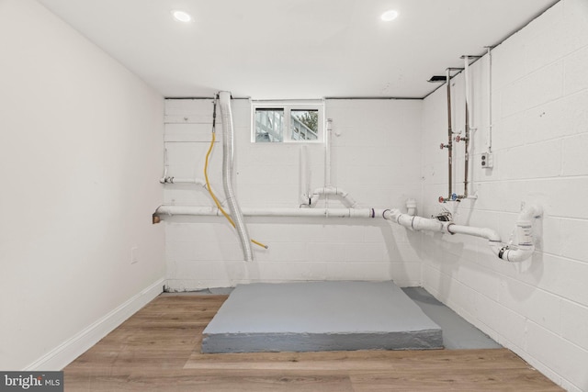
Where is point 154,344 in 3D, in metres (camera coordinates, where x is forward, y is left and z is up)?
(1.76, 1.05, -1.13)

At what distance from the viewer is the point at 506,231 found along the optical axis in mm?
1660

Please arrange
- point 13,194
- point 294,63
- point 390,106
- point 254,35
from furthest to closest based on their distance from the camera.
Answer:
1. point 390,106
2. point 294,63
3. point 254,35
4. point 13,194

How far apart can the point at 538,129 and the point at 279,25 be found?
180 centimetres

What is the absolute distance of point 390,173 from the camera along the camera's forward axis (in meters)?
2.76

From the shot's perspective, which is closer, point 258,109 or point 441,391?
point 441,391

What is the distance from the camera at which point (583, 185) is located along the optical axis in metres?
1.24

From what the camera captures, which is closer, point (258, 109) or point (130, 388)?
point (130, 388)

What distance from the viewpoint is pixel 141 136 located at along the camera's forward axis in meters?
2.35

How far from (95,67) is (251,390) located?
99.4 inches

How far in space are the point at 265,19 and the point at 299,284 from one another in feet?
7.79

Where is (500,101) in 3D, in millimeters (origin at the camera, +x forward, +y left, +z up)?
(1733, -1537, 705)

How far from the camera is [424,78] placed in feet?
7.51

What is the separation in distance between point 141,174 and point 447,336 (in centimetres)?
311

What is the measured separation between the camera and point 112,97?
6.46 feet

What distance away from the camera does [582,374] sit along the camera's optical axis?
1.25 metres

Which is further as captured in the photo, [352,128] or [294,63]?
[352,128]

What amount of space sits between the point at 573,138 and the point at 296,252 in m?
2.34

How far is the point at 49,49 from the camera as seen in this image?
1.45 m

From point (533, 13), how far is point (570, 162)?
3.18ft

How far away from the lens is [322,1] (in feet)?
4.48

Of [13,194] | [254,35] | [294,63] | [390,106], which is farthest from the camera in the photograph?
[390,106]

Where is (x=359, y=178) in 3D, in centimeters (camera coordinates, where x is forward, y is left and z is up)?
(277, -78, 21)
